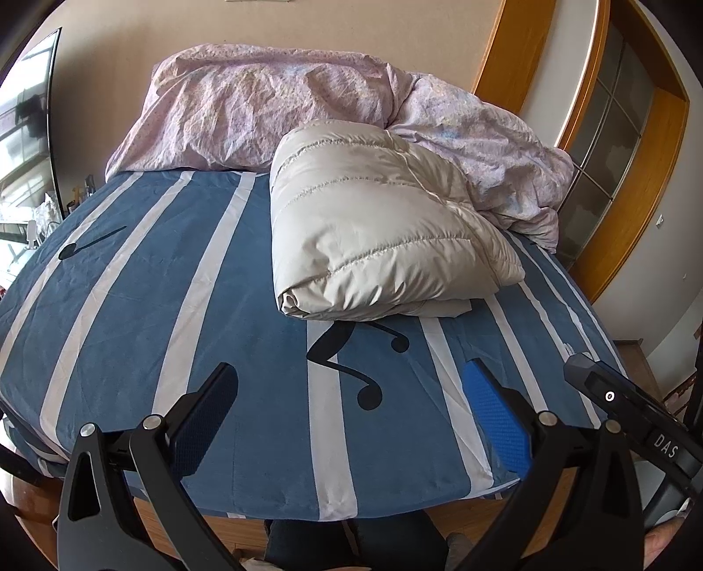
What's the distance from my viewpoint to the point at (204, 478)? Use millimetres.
133 millimetres
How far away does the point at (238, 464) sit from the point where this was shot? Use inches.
6.0 inches
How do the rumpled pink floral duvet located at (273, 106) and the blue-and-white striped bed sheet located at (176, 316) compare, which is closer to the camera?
The blue-and-white striped bed sheet
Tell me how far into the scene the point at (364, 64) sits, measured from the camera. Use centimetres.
43.4 centimetres
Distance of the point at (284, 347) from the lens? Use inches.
9.3 inches
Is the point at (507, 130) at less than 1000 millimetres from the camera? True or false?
True
